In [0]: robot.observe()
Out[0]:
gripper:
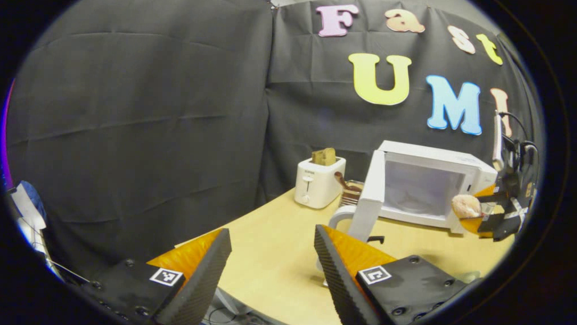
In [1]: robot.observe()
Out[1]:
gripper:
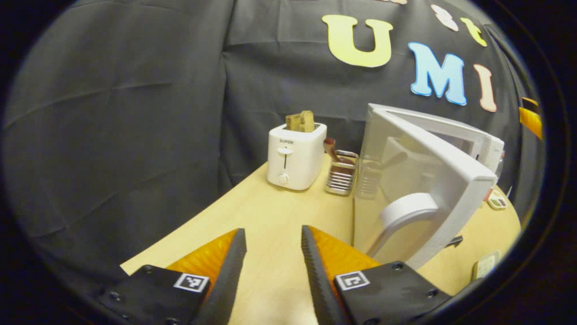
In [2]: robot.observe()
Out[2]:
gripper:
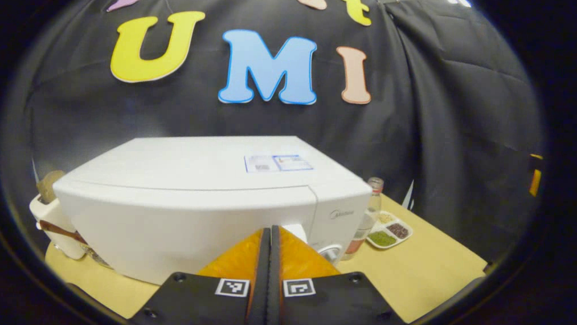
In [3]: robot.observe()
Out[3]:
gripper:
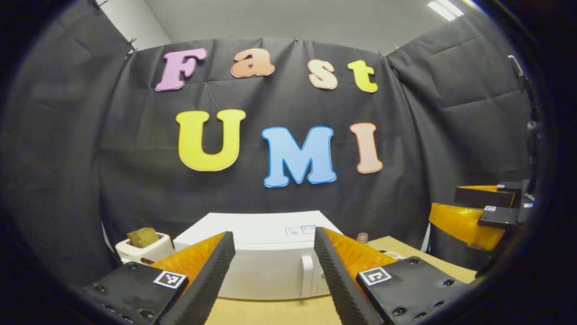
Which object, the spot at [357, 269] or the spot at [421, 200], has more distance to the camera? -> spot at [421, 200]
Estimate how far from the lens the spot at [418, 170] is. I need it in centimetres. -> 95.6
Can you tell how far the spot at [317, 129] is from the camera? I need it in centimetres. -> 92.3
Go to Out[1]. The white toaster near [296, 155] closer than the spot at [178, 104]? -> yes
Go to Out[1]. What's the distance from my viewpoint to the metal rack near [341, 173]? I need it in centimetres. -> 49.7
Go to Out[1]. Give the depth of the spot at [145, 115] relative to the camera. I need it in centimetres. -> 45.2
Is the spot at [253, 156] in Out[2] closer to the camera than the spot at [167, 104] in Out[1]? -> yes
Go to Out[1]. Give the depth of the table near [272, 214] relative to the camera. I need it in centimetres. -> 41.1
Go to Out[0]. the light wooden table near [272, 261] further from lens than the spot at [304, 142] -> no
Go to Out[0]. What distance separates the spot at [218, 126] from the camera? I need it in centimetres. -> 78.6
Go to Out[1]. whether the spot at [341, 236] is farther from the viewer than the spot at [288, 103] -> no
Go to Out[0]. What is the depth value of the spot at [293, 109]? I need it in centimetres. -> 103.8
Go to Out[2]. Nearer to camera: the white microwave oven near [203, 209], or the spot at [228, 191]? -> white microwave oven near [203, 209]
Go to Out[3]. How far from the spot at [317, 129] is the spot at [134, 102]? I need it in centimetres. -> 106.1
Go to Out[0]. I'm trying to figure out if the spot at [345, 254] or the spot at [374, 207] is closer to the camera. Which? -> spot at [345, 254]
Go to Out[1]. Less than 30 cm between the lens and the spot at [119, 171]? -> no
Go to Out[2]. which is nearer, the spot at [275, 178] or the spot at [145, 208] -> spot at [145, 208]
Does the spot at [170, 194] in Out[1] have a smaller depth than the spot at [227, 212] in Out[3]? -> yes
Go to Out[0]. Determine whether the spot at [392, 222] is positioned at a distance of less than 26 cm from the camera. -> no
